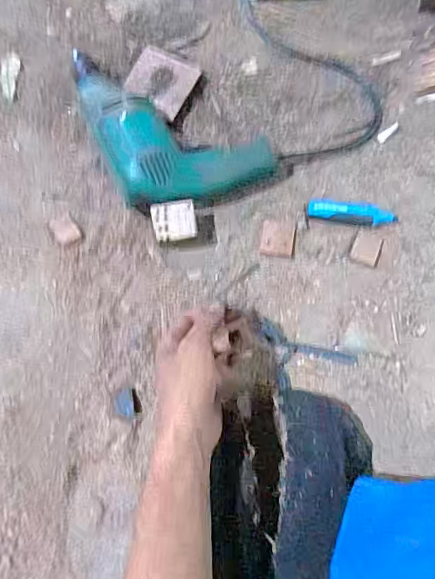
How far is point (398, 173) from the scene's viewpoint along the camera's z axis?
1.813 ft

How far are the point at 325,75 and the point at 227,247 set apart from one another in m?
0.262

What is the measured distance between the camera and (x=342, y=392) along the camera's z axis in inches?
19.37

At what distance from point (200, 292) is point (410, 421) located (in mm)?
263

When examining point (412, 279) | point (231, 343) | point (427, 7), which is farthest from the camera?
point (427, 7)

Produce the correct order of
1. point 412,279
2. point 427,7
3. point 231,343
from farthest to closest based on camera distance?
point 427,7
point 412,279
point 231,343

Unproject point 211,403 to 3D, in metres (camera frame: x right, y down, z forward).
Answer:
(-0.005, 0.094, 0.383)

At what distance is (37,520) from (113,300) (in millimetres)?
237

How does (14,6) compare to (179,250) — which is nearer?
(179,250)

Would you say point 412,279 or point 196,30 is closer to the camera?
point 412,279

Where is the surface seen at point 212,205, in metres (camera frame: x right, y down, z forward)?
(-0.005, -0.098, 0.540)

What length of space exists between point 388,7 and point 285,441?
56.9 centimetres

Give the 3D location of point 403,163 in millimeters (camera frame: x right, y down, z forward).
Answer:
(224, -151, 555)

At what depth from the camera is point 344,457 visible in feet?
1.488

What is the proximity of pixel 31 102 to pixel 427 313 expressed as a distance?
0.540m

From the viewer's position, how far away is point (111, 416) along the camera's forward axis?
487mm

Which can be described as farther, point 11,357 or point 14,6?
point 14,6

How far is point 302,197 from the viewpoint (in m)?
0.543

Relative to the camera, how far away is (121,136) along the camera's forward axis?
506 mm

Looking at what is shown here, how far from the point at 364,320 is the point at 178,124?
31.6 centimetres

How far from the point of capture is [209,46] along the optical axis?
59.6 centimetres

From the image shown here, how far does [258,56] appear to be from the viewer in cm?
59.7

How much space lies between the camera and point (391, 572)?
36.2cm
